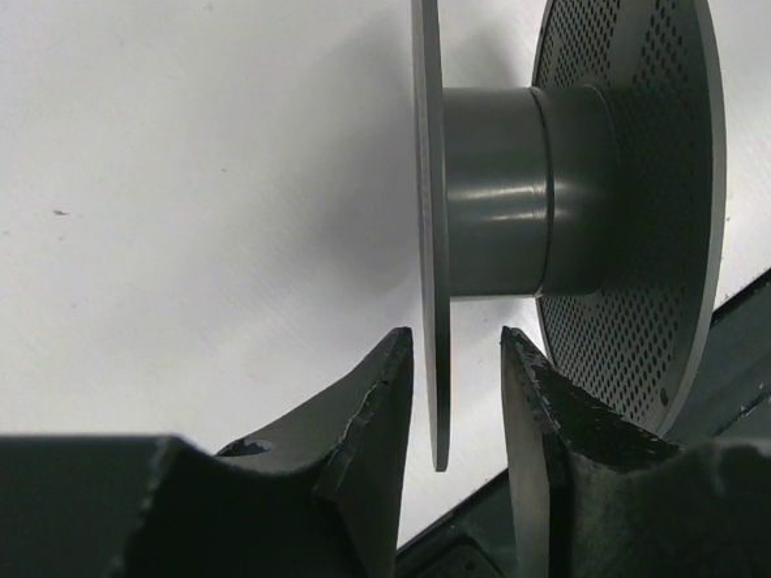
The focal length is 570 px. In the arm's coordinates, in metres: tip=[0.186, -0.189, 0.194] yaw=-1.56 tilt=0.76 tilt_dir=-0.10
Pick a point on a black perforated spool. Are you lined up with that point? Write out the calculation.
Black perforated spool: pixel (626, 35)
Going straight down, the gripper lands at: (433, 265)
Gap right in the picture ≈ 0.053 m
Gap up in the picture ≈ 0.086 m
Picture right, in the arm's axes = (cos(yaw), sin(yaw)) = (cos(-1.56), sin(-1.56)) = (0.011, -1.000)
Picture up, in the arm's axes = (-sin(yaw), cos(yaw)) = (1.000, 0.011)
Move = gap right × picture right + gap up × picture up = 0.053 × (0.011, -1.000) + 0.086 × (1.000, 0.011) = (0.087, -0.052) m
New position = tip + move = (0.186, -0.189) + (0.087, -0.052) = (0.273, -0.241) m
Length of the move = √(0.087² + (-0.052)²) = 0.101 m
Lined up (within 0.02 m)? 0.101 ≥ 0.02, so no
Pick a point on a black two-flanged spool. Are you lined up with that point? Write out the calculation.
Black two-flanged spool: pixel (572, 163)
Going straight down, the gripper lands at: (433, 265)
Gap right in the picture ≈ 0.038 m
Gap up in the picture ≈ 0.049 m
Picture right, in the arm's axes = (cos(yaw), sin(yaw)) = (cos(-1.56), sin(-1.56)) = (0.011, -1.000)
Picture up, in the arm's axes = (-sin(yaw), cos(yaw)) = (1.000, 0.011)
Move = gap right × picture right + gap up × picture up = 0.038 × (0.011, -1.000) + 0.049 × (1.000, 0.011) = (0.049, -0.037) m
New position = tip + move = (0.186, -0.189) + (0.049, -0.037) = (0.235, -0.226) m
Length of the move = √(0.049² + (-0.037)²) = 0.061 m
Lined up (within 0.02 m)? 0.061 ≥ 0.02, so no
